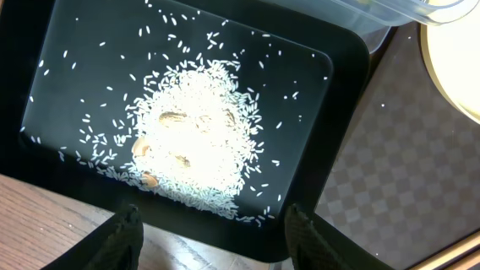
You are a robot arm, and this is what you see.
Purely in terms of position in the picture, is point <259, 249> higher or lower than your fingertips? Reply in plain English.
In the picture, point <259, 249> appears lower than the fingertips.
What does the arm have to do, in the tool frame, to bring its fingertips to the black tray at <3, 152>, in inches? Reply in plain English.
In the end effector's frame, the offset from the fingertips to the black tray at <3, 152> is 6.9 inches to the left, 2.0 inches down and 4.8 inches forward.
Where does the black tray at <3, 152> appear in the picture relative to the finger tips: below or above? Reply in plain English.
In the picture, the black tray at <3, 152> is above the finger tips.
